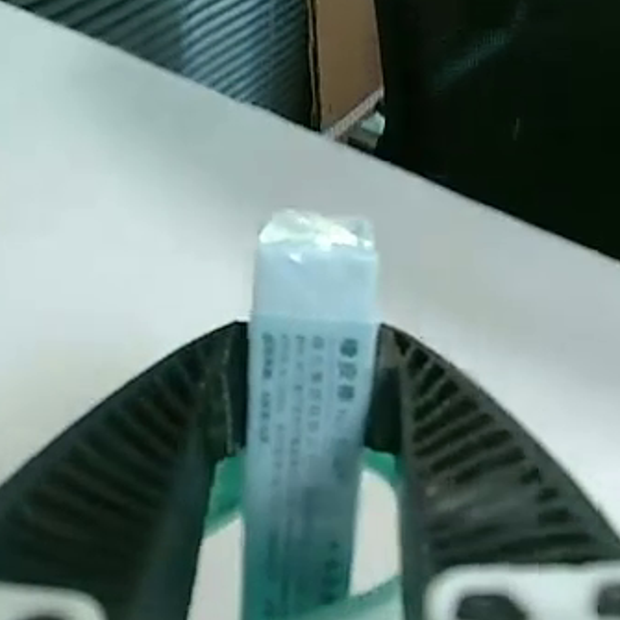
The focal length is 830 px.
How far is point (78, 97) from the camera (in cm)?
54.8
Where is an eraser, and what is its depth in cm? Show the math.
Pixel: (306, 424)
Edge pixels: (247, 416), (366, 420)
Apparent span = √((366 - 247)² + (420 - 416)²) = 119 px
Real span ≈ 1.8 cm
Depth = focal length · real span / apparent span = 830 · 1.8 / 119 = 12.6 cm
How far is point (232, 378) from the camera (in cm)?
12.2
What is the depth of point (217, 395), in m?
0.116
